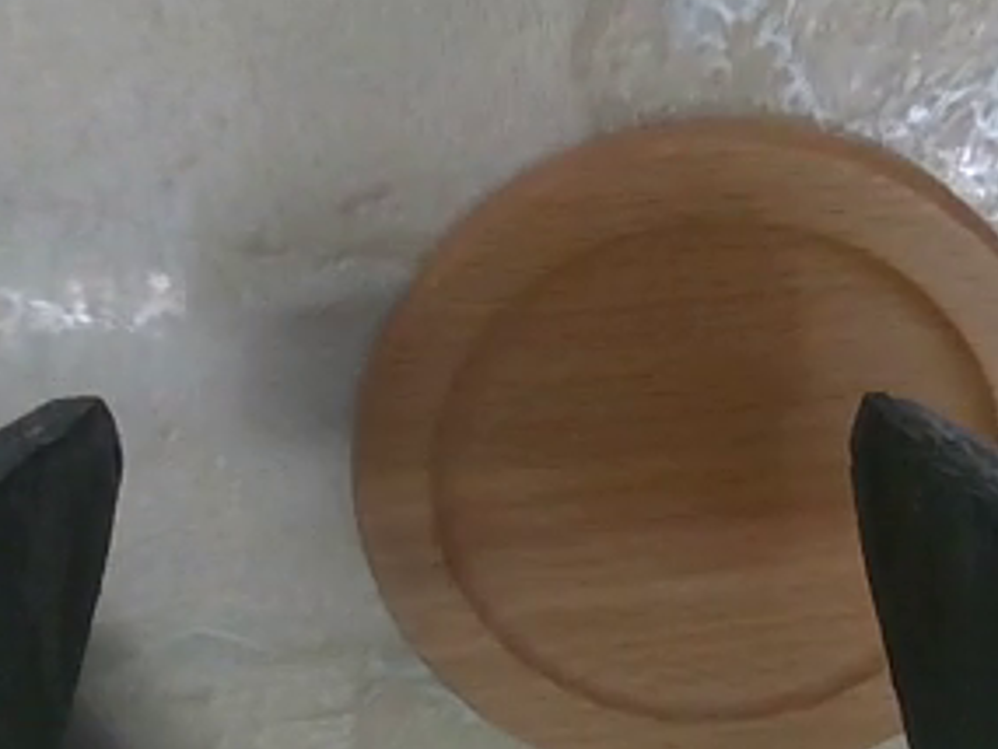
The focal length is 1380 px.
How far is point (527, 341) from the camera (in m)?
0.168
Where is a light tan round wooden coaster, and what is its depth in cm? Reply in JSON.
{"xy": [618, 383], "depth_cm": 16.9}
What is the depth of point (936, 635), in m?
0.123
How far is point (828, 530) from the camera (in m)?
0.174
